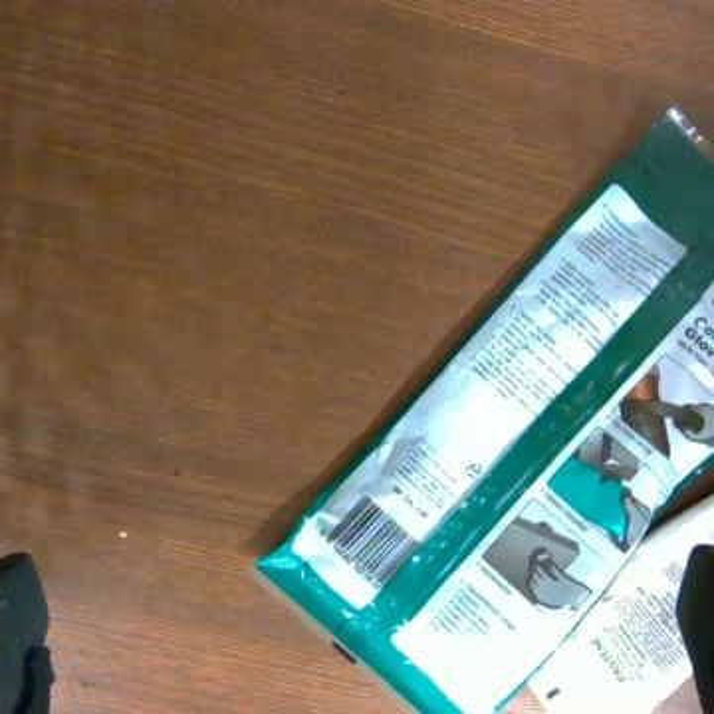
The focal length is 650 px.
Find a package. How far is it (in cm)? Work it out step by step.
Pixel: (679, 304)
Opposite edges: (465, 341), (652, 513)
Apparent size = √((652 − 465)² + (513 − 341)²) = 254 px
True size ≈ 12.4 cm
Distance = focal length × true size ÷ apparent size = 650 × 12.4 ÷ 254 = 31.7 cm
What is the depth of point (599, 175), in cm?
32.8
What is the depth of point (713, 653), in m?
0.087
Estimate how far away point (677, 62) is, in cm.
32.8
